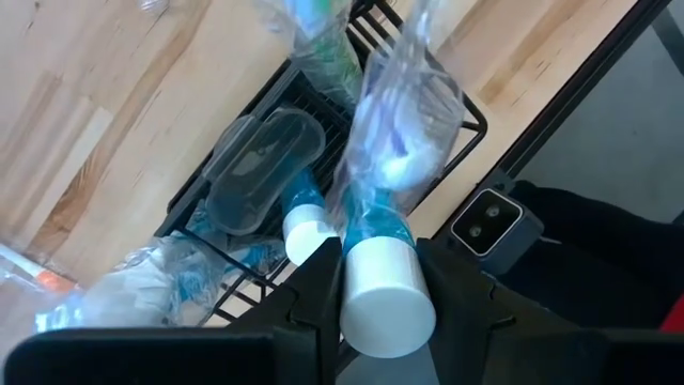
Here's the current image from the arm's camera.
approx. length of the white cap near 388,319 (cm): 2.9
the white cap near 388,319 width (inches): 0.8
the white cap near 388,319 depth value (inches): 3.1
